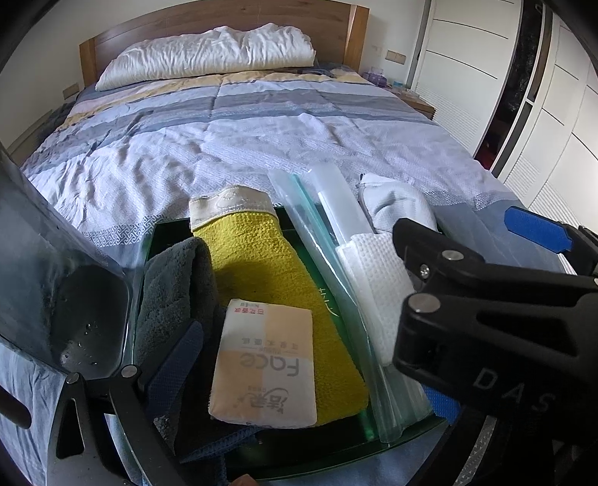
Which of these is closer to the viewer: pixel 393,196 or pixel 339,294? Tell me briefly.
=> Pixel 339,294, by the look of it.
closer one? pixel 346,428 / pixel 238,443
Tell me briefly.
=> pixel 238,443
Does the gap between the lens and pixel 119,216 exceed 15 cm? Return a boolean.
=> True
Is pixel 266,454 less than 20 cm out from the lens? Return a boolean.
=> True
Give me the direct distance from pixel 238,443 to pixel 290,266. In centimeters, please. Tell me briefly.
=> Around 12.5 cm, point to point.
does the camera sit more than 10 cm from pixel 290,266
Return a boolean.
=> True
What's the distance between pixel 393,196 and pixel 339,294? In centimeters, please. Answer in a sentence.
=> The distance is about 10.0 cm.
